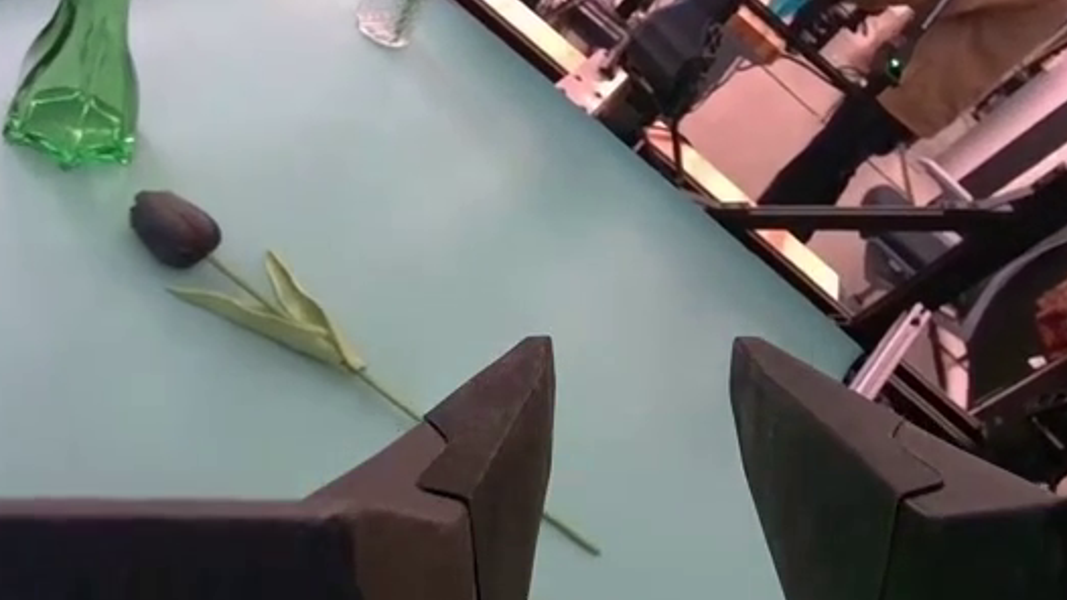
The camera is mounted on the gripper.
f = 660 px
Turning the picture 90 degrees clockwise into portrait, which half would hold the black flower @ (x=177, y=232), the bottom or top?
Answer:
top
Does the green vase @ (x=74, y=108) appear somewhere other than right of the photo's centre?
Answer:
yes
